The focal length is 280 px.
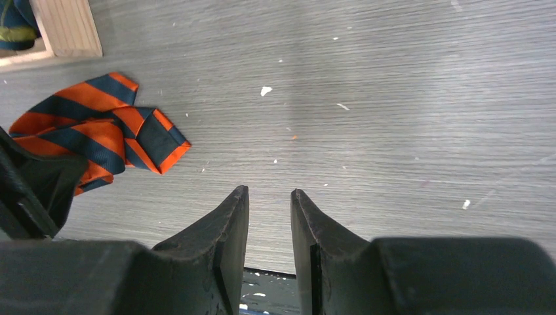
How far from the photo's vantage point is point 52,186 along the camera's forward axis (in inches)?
8.56

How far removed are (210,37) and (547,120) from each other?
25.2 cm

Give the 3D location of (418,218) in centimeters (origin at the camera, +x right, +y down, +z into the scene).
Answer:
(12.1, 4.9, 23.7)

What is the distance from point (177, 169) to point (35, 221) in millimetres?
125

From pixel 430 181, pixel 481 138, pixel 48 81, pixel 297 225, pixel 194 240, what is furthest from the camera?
pixel 48 81

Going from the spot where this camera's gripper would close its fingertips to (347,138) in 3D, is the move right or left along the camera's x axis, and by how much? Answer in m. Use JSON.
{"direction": "right", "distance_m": 0.063}

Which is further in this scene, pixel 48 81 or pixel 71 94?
pixel 48 81

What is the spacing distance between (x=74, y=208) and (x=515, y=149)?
18.55 inches

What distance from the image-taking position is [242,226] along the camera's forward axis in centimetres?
11.5

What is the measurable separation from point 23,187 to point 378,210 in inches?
10.23

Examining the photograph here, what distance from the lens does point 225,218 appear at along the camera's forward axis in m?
0.101

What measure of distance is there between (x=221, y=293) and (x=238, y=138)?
0.646 feet

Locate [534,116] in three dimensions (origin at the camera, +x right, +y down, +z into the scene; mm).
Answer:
(175, -30, 189)

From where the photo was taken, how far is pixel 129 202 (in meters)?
0.334

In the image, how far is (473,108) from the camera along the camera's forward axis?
19.8 cm

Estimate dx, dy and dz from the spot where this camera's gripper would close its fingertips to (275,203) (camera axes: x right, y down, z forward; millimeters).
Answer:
(4, 23, 125)

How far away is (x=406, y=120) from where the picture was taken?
21.3 centimetres

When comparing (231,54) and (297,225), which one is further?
(231,54)

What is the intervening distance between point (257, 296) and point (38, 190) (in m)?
0.237

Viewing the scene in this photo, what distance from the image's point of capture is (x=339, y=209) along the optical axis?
0.256 meters

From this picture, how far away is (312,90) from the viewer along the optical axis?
22.6 centimetres

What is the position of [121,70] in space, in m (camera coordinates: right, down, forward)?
(-0.148, -0.087, 0.272)

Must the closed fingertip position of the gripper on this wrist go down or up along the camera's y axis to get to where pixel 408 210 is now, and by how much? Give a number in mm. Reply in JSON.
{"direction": "down", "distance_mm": 23}

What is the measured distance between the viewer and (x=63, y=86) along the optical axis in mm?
300

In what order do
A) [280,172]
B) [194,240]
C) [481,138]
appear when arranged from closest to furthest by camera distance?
1. [194,240]
2. [481,138]
3. [280,172]

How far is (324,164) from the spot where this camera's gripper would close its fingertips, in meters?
0.107

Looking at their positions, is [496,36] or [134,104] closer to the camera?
[496,36]
